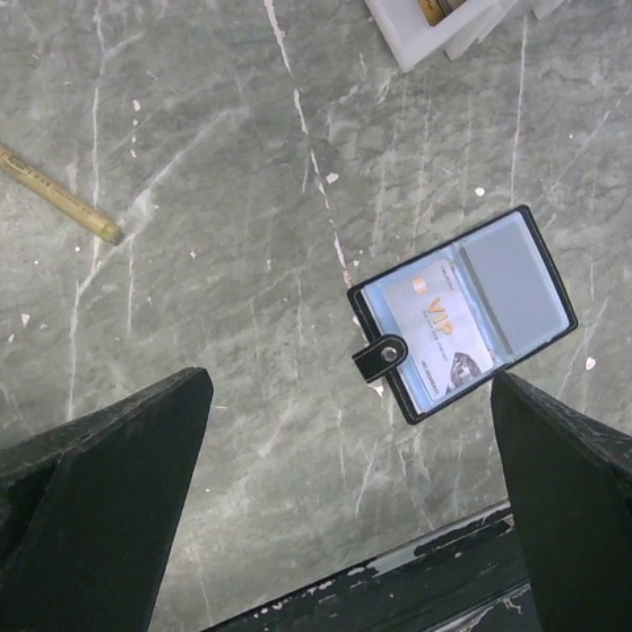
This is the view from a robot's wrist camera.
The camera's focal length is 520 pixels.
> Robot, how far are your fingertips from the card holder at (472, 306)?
231 mm
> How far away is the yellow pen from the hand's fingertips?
242 mm
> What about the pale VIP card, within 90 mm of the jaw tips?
no
